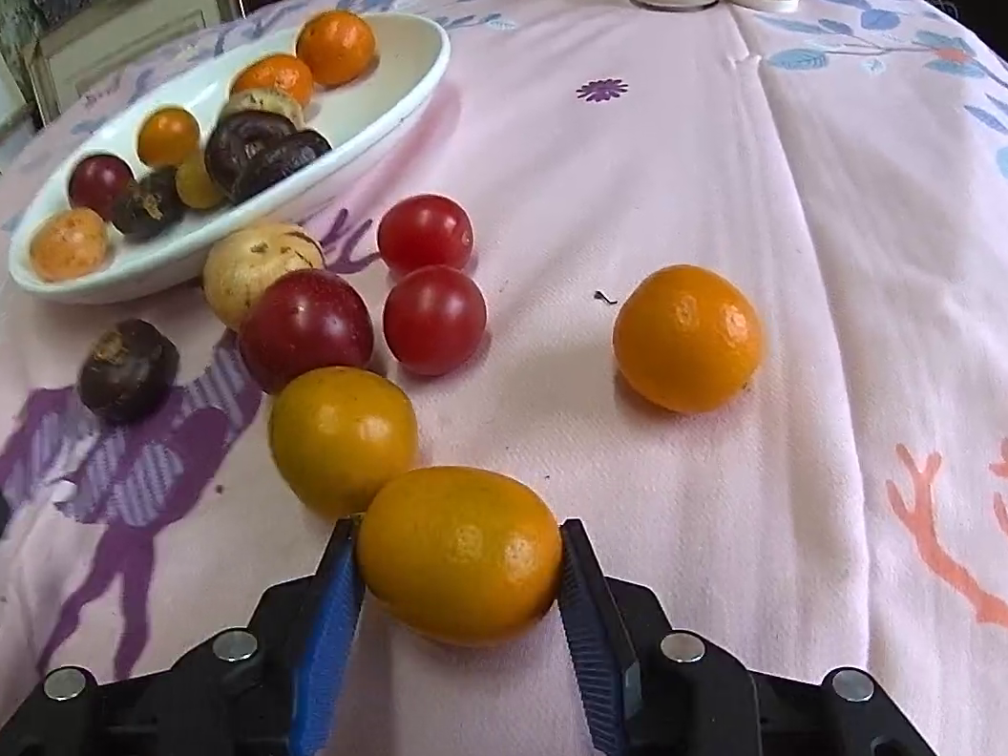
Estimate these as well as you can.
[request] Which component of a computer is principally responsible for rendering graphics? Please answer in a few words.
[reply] The graphics processing unit
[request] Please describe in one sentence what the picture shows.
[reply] A black gripper holds a small orange-yellow fruit above a pink patterned tablecloth, with other small round produce scattered nearby and a white oval dish holding more behind it.
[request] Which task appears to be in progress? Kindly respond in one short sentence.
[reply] The gripper appears to be picking up small pieces of produce from the table.
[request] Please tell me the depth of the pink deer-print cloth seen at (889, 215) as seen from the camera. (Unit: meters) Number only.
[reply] 0.161
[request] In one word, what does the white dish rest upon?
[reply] Tablecloth
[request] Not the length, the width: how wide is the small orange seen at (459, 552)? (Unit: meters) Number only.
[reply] 0.038
